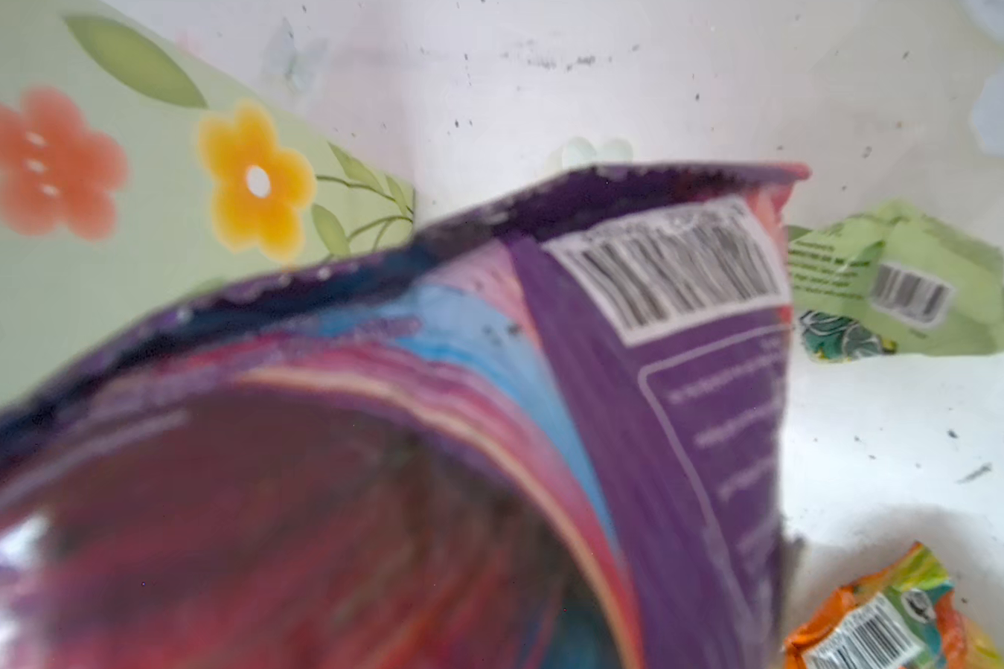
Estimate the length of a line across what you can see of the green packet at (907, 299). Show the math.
Physical span ≈ 4.0 cm
Endpoints: (906, 203), (909, 352)
Span in the image = √((909 - 906)² + (352 - 203)²) = 149 px
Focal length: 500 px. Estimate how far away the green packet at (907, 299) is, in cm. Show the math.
Distance = focal length × physical span / span in the image = 500 × 4.0 / 149 = 13.4 cm
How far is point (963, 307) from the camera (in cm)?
12.4
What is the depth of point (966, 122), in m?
0.179
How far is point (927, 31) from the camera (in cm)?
18.4
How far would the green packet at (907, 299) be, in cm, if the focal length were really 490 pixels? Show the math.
Distance = focal length × physical span / span in the image = 490 × 4.0 / 149 = 13.2 cm
